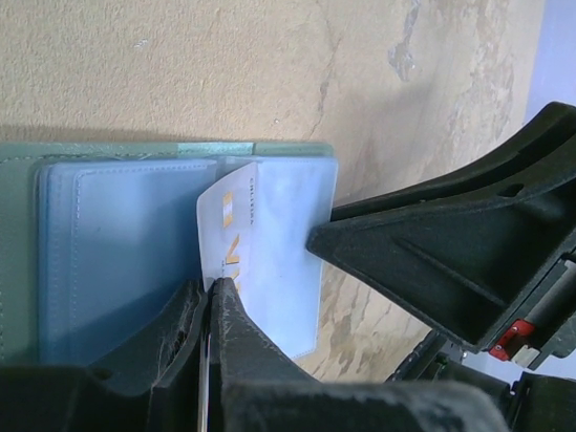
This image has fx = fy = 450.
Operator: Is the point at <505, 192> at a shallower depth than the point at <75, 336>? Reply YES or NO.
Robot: NO
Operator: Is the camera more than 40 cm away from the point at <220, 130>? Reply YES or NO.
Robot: NO
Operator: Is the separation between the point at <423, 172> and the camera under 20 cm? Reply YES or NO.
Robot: NO
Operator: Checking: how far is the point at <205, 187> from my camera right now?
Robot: 14.9 cm
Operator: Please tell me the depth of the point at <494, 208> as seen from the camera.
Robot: 17.9 cm
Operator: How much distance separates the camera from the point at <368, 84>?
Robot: 24.4 cm
